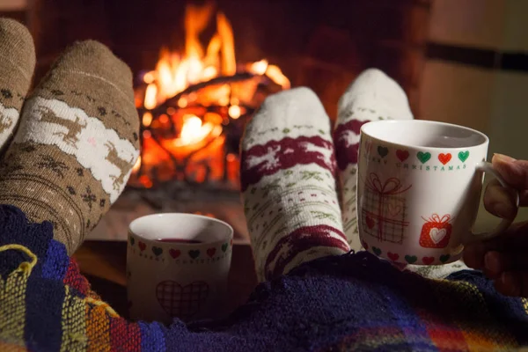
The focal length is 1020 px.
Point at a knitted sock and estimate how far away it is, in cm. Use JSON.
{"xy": [346, 143], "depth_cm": 105.0}
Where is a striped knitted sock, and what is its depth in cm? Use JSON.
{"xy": [290, 183], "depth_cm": 95.9}
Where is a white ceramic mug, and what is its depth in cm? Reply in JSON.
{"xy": [420, 190], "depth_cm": 70.3}
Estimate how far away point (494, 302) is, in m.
0.723
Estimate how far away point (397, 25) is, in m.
1.371
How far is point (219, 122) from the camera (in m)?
1.365
